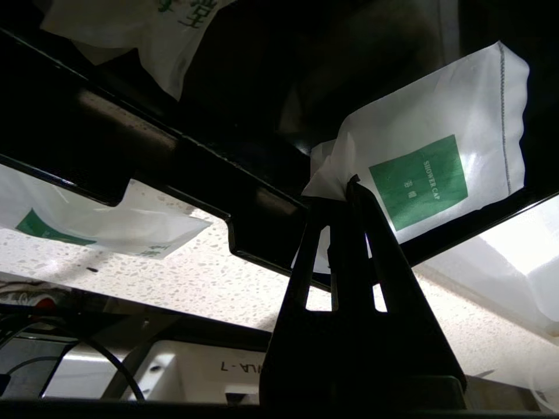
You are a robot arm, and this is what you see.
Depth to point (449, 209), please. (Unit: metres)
around 0.142m

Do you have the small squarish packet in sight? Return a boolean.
true

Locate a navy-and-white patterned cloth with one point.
No navy-and-white patterned cloth in view, so I can't say.

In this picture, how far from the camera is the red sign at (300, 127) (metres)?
I can't see the red sign here.

